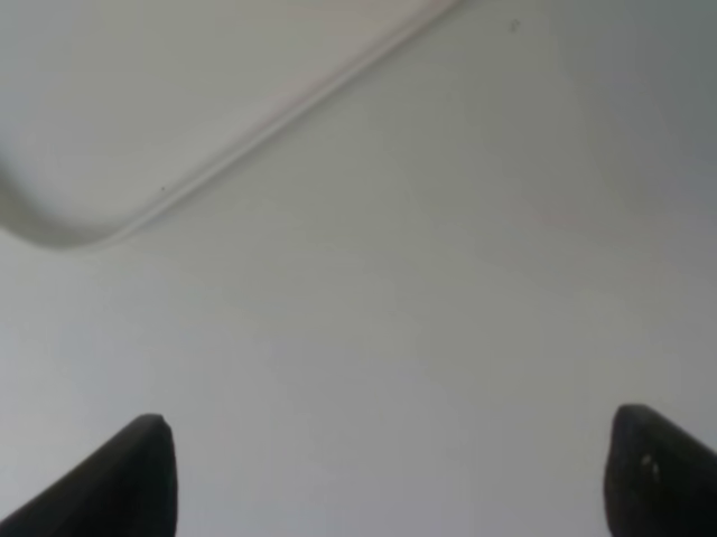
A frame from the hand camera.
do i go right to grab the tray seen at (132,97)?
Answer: no
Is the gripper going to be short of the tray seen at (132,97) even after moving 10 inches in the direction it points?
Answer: no
